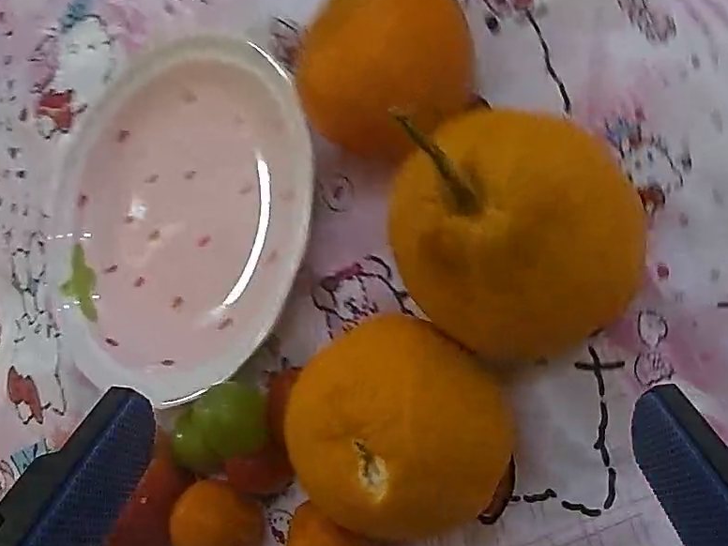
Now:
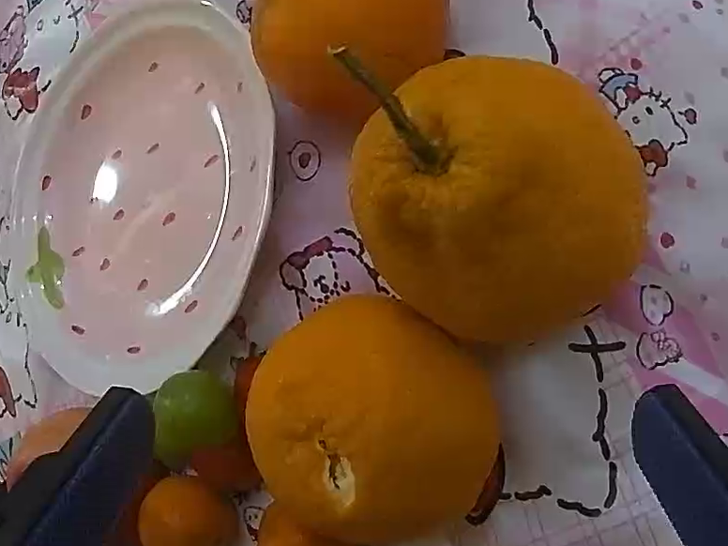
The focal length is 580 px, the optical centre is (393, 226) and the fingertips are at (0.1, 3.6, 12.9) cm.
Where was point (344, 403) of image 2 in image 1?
[380, 411]
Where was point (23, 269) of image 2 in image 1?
[57, 283]
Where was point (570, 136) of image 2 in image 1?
[584, 182]
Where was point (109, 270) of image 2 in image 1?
[143, 287]
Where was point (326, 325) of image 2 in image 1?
[364, 342]
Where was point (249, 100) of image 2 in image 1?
[286, 135]
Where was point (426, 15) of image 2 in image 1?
[455, 66]
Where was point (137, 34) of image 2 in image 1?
[177, 66]
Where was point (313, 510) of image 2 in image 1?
[345, 507]
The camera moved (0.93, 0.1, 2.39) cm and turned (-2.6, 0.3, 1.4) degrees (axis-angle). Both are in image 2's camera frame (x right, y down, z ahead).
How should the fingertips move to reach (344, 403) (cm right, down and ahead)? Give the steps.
In image 1: (380, 411)
Lens distortion: small
Without the rotation = (380, 411) rotated by (2.6, -0.3, -1.4) degrees = (381, 383)
Disparity in x = 381 − 344 = 37 px
Pixels from centre = 381 − 393 = -12 px
Depth = (focal length × move right − pixels from centre × move ahead) ÷ disparity = (580 × 0.93 − (-12) × 2.39) ÷ 37 = (539.4 − (-28.68)) ÷ 37 = 568.08 ÷ 37 = 15.4 cm
Right of the camera ≈ -1.3 cm
Down from the camera ≈ 4.9 cm
From the fingertips = (right, down, depth) − fingertips = (-1.3, 4.9, 15.4) − (0.1, 3.6, 12.9) = (-1.4, 1.3, 2.5) cm
Would closing now pinch that exact spot? no
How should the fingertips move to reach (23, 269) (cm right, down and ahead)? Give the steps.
In image 1: (57, 283)
Lens distortion: too large to triangulate
Depth by eye ≈ 28.3 cm
Right of the camera ≈ -21.2 cm
Down from the camera ≈ 2.5 cm
From the fingertips = (right, down, depth) − fingertips = (-21.2, 2.5, 28.3) − (0.1, 3.6, 12.9) = (-21.3, -1.1, 15.4) cm
Would closing now pinch that exact spot? no
